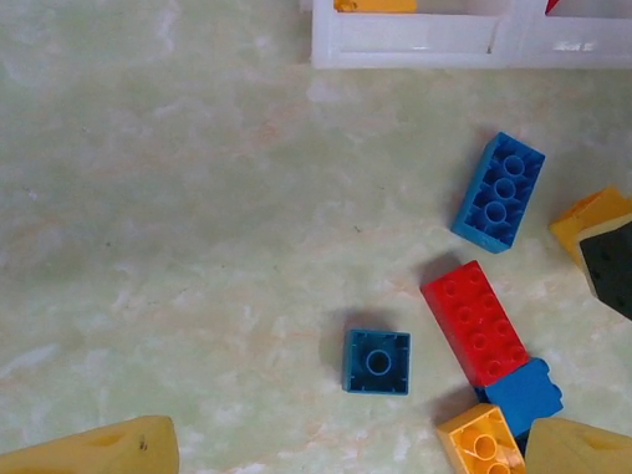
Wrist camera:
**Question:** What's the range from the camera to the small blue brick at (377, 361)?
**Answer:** approximately 256 mm

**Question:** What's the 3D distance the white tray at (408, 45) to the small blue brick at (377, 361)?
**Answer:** approximately 176 mm

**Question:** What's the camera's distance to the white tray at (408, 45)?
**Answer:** approximately 276 mm

